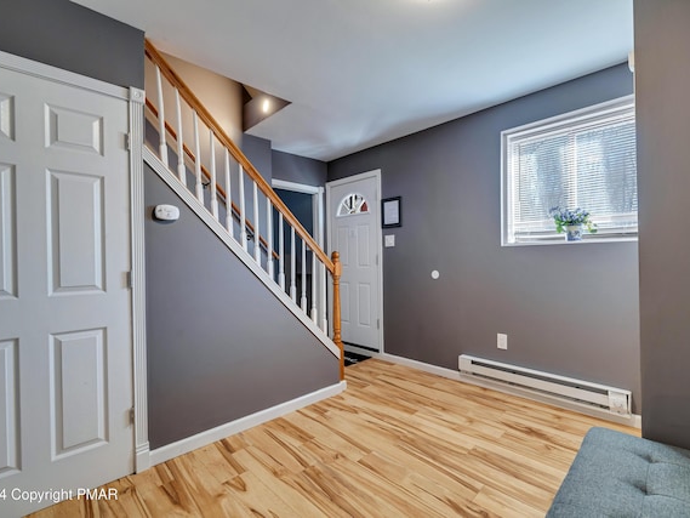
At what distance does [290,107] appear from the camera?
9.01 ft

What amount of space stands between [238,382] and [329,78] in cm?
220

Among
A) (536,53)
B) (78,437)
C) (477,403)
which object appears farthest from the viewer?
(477,403)

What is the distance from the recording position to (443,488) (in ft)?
5.20

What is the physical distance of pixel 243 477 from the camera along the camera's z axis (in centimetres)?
170

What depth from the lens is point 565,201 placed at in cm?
241

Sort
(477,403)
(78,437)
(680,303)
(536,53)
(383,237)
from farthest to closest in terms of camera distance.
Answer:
1. (383,237)
2. (477,403)
3. (536,53)
4. (78,437)
5. (680,303)

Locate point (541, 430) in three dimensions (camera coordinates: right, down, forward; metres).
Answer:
(1.28, 1.12, 2.09)

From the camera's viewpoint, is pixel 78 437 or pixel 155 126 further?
pixel 155 126

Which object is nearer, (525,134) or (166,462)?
(166,462)

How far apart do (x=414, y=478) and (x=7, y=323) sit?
2.03m

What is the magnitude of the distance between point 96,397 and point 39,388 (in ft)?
0.75

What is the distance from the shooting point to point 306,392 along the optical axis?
2.53 metres

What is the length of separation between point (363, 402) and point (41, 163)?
8.04 feet

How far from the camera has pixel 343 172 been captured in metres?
4.07

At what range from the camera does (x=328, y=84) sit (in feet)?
7.84

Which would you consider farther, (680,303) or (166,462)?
(166,462)

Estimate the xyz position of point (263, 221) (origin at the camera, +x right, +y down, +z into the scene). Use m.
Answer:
(-0.85, -0.39, 3.39)

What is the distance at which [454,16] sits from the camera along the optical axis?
1700mm

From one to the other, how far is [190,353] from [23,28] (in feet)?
5.77

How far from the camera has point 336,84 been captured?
2386 millimetres

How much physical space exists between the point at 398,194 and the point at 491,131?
1.07m

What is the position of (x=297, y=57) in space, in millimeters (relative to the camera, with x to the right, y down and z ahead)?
(-301, -1289, 2076)
